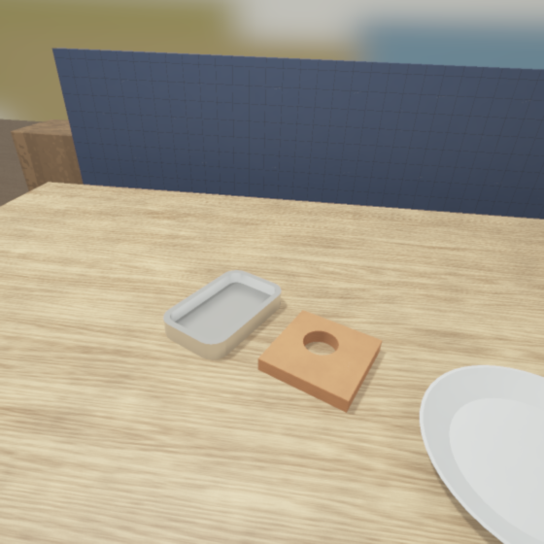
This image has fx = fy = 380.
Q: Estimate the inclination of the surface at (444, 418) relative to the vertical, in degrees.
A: 59°.
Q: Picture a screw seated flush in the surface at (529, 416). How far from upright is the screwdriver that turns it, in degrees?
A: 0°.
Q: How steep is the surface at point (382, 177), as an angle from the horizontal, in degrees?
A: 90°.
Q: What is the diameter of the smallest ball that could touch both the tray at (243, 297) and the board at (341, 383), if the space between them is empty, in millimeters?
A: 32 millimeters.
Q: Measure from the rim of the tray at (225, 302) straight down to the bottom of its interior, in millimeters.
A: 14 millimeters.
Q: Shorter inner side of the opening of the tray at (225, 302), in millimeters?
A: 67 millimeters.
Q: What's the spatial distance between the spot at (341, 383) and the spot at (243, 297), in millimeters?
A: 165 millimeters.
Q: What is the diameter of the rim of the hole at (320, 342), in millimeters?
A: 35 millimeters.
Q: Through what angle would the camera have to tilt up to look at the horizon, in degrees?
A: 31°.
